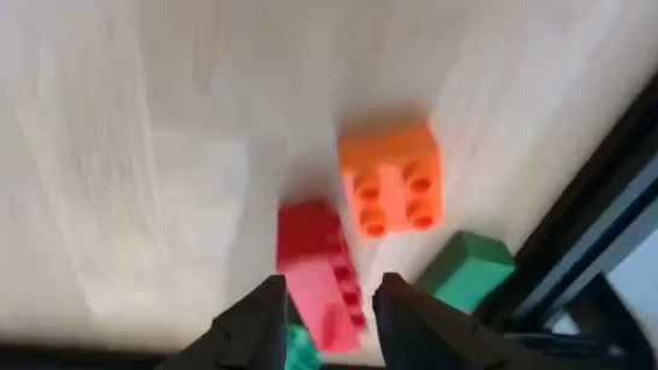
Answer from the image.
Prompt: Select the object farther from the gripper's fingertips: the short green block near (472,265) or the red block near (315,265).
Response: the short green block

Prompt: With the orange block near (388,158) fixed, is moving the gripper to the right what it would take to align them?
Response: yes

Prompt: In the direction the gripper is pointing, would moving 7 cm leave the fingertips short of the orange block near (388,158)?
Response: no

